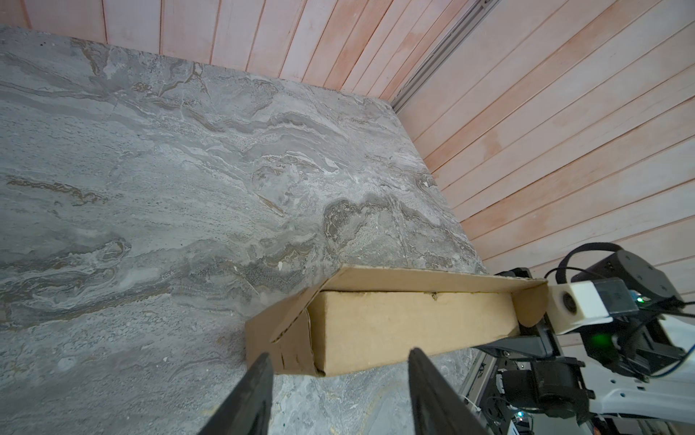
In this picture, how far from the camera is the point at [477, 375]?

505 mm

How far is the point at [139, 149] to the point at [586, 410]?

784 mm

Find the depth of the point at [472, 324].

244 mm

